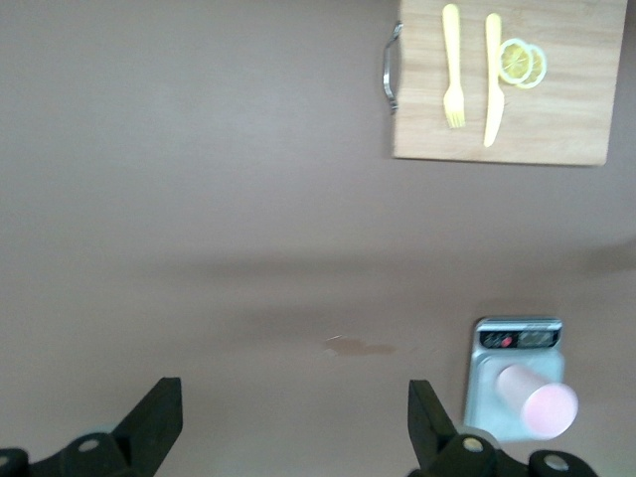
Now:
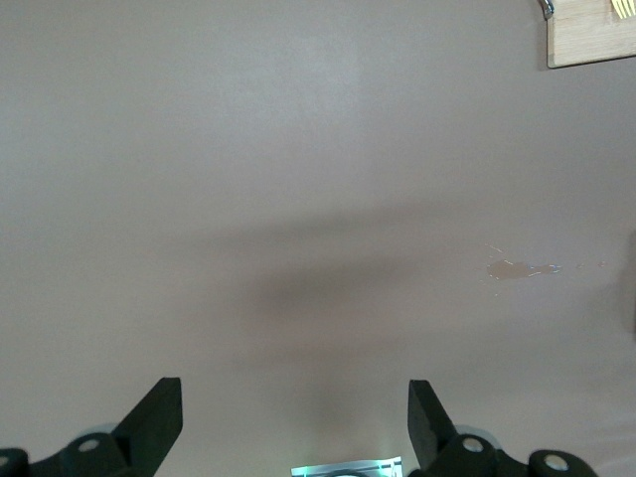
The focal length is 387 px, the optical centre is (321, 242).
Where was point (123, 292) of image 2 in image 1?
out of view
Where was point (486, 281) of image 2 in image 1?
[321, 353]
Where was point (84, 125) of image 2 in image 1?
out of view
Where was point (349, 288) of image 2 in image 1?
[176, 344]
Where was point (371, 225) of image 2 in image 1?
[207, 280]
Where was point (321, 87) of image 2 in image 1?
[168, 135]
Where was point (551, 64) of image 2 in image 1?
[393, 154]
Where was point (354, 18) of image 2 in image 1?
[210, 75]
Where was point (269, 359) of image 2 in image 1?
[75, 415]
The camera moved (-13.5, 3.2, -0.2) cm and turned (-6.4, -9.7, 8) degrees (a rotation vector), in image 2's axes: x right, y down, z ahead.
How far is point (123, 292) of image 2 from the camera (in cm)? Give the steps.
Same point in image 1: out of view, so can't triangulate
Estimated depth ≈ 58.3 cm
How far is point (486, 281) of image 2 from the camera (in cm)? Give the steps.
Same point in image 1: (321, 353)
Lens distortion: small
Without the rotation = (321, 353) rotated by (6.4, 9.7, -8) degrees = (399, 303)
Disparity in x = 399 − 486 = -87 px
Pixels from centre = 399 − 321 = 78 px
Depth = (focal length × move right − pixels from centre × move ahead) ÷ disparity = (387 × (-13.5) − 78 × (-0.2)) ÷ (-87) = (-5224.5 − (-15.6)) ÷ (-87) = -5208.9 ÷ (-87) = 59.9 cm
